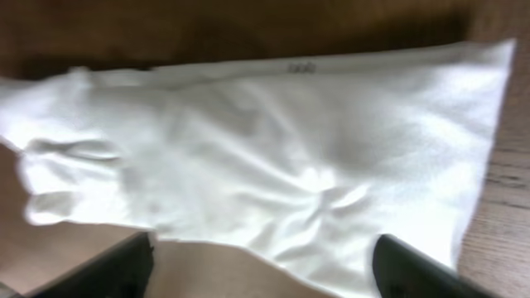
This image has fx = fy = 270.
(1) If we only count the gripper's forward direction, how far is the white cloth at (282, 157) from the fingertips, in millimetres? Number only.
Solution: 84
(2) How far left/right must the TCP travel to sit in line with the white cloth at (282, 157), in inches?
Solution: right by 0.5
